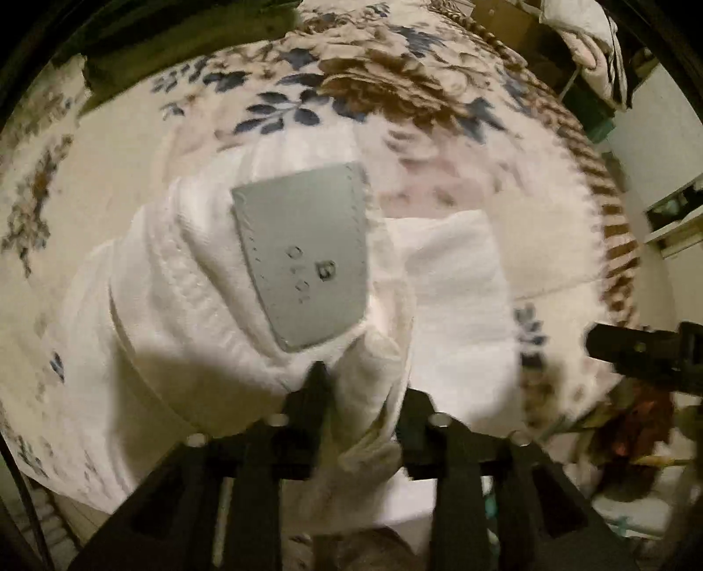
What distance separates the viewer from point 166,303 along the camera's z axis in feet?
0.40

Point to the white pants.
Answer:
(198, 285)

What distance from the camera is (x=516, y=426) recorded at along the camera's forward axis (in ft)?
0.44

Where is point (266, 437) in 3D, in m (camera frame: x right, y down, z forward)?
(-0.025, 0.042, 0.068)

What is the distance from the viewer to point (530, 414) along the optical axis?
0.13 meters

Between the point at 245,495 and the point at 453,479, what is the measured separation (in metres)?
0.05

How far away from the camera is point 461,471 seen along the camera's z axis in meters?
0.05

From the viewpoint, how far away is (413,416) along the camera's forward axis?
0.275 feet

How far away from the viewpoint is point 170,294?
122mm

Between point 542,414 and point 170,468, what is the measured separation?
189 mm

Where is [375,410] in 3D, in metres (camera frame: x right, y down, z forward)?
(0.007, 0.039, 0.085)

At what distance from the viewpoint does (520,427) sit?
13.3 centimetres

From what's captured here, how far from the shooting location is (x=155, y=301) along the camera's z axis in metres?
0.12
